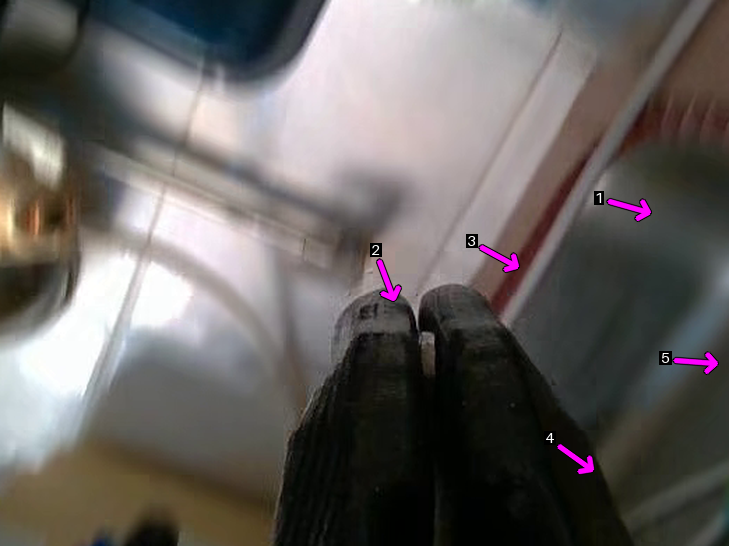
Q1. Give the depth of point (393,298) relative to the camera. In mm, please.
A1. 96

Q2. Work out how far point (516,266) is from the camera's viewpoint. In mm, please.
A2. 418

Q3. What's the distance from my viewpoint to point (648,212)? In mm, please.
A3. 355

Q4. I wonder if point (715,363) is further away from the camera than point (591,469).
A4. yes

